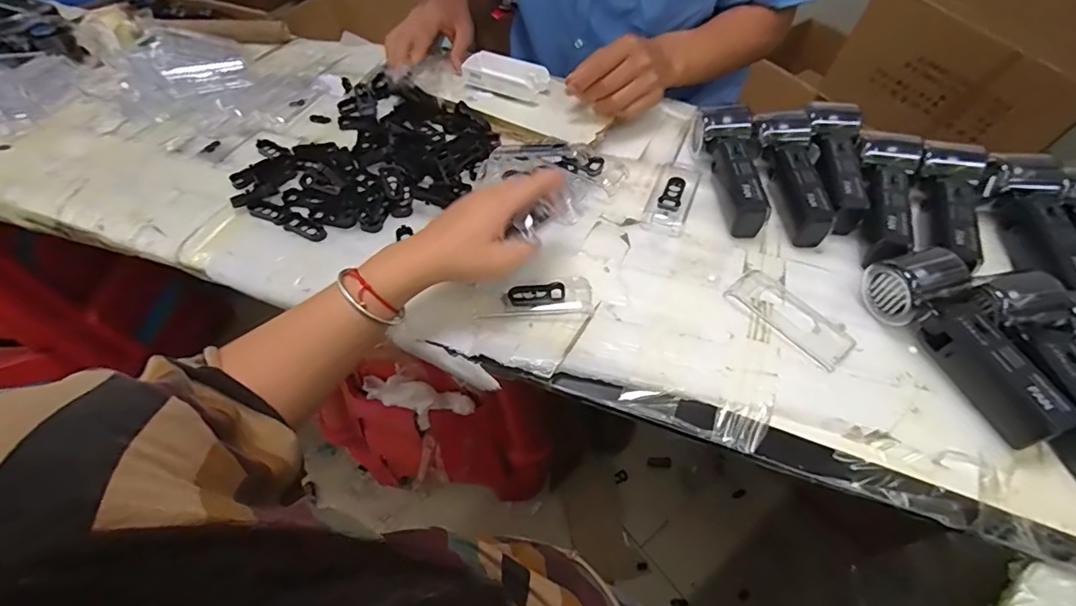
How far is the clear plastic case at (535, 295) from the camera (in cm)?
45.4
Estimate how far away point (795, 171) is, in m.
0.50
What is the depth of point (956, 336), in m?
0.37
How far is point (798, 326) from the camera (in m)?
0.44
